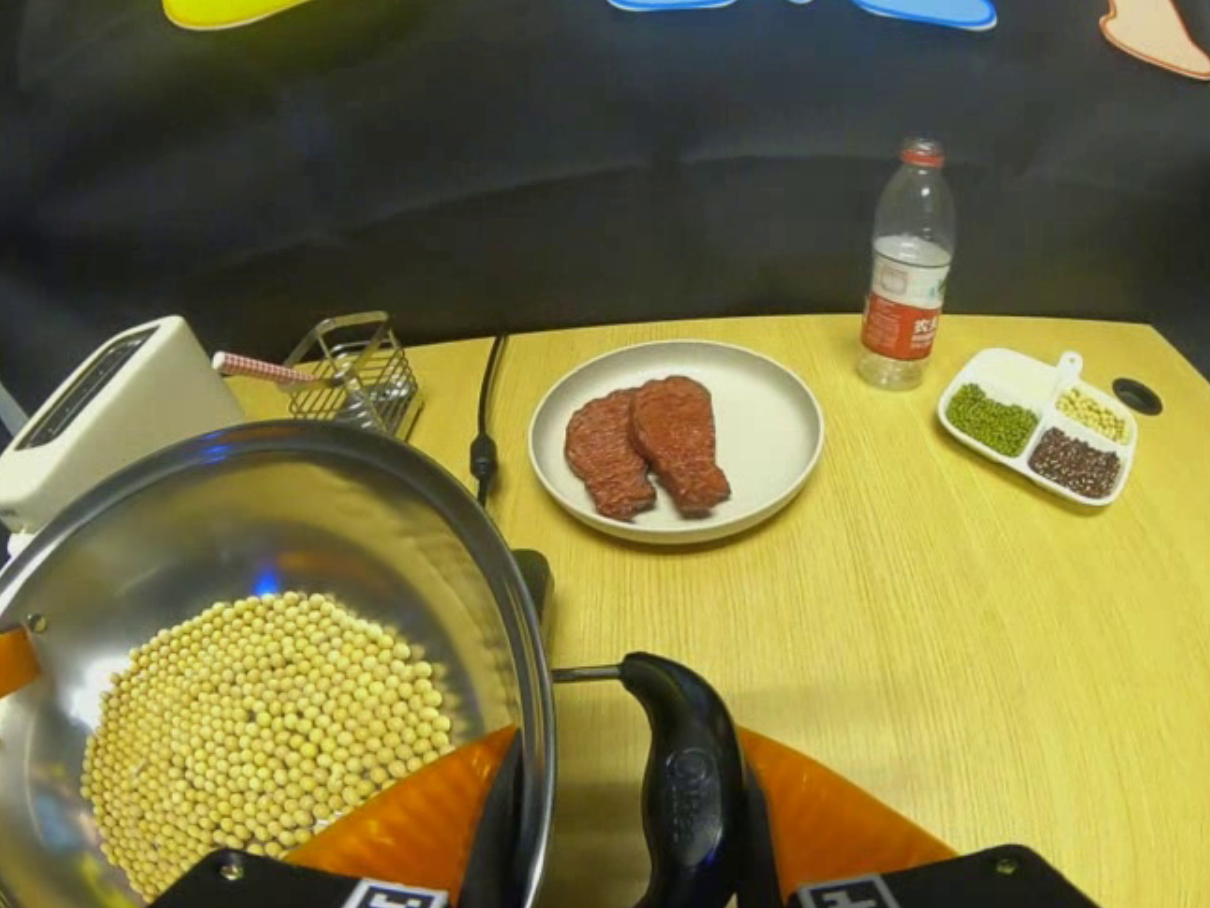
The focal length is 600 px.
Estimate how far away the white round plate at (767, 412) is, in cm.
42.9
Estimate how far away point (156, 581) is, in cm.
21.9
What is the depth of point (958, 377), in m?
0.429
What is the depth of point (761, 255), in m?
0.513
